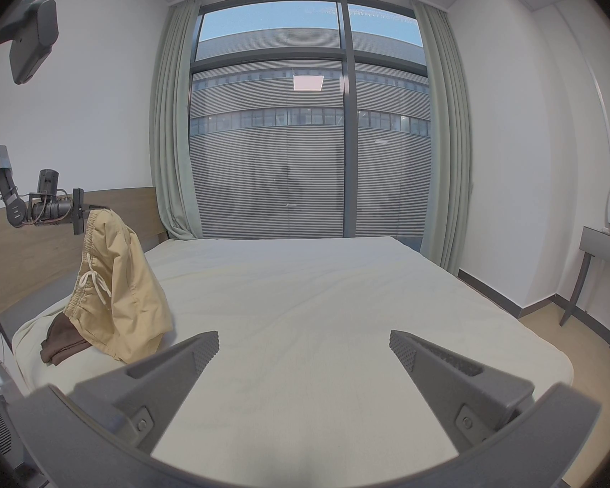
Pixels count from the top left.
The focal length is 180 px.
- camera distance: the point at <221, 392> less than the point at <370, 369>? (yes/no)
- yes
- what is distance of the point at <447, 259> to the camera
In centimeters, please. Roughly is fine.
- ~140 centimeters
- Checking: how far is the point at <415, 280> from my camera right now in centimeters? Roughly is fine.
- ~74 centimeters
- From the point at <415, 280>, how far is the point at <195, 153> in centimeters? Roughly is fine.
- ~184 centimeters
